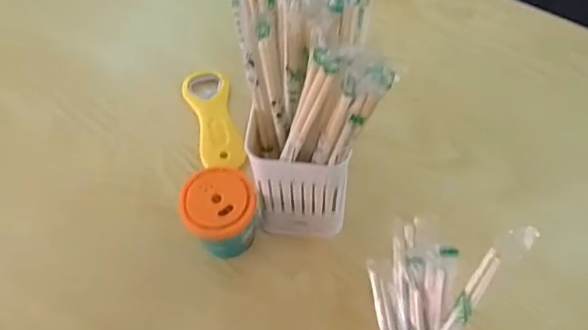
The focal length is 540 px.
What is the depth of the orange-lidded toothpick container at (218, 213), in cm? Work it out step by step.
Opposite edges: (220, 167), (220, 258)
True size ≈ 7.5 cm
Size in the image = 258 - 167 = 91 px
Distance from the camera = focal length * true size / size in the image = 540 * 7.5 / 91 = 44.5 cm
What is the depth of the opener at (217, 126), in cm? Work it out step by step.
Opposite edges: (202, 71), (224, 167)
True size ≈ 9.9 cm
Size in the image = sqrt((224 - 202)^2 + (167 - 71)^2) = 98 px
Distance from the camera = focal length * true size / size in the image = 540 * 9.9 / 98 = 54.6 cm
